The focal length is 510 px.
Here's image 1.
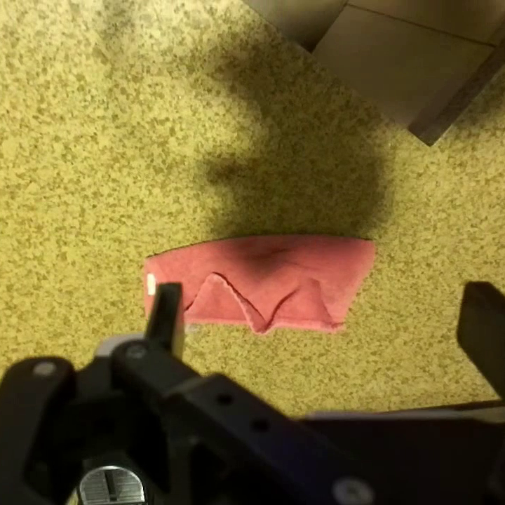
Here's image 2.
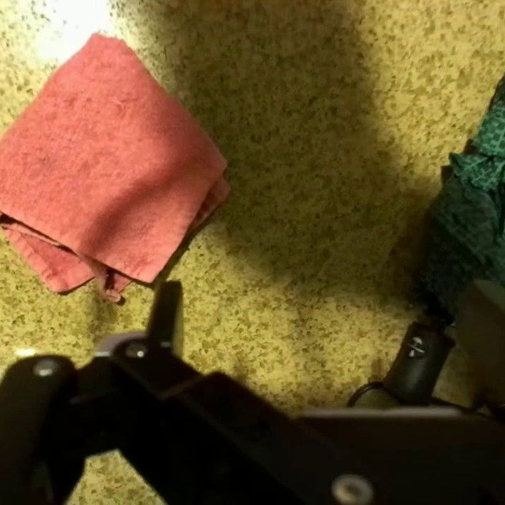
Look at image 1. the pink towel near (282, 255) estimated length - 26.3 cm.
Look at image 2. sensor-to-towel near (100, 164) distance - 34.5 cm.
